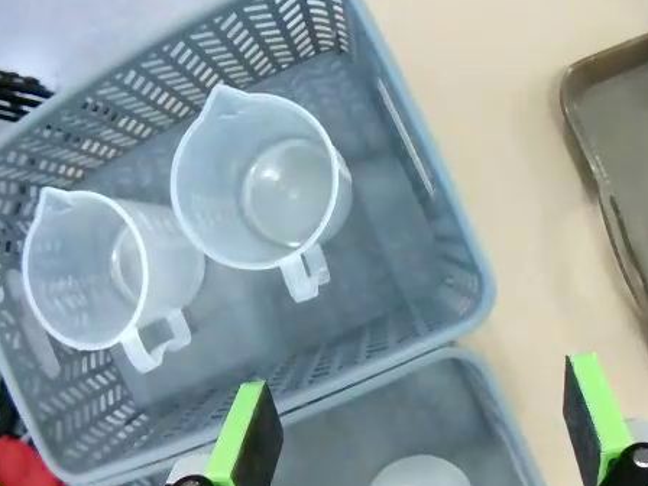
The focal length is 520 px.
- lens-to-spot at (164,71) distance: 313 millimeters
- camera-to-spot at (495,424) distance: 374 millimeters
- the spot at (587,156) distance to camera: 339 millimeters
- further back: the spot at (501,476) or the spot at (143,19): the spot at (143,19)
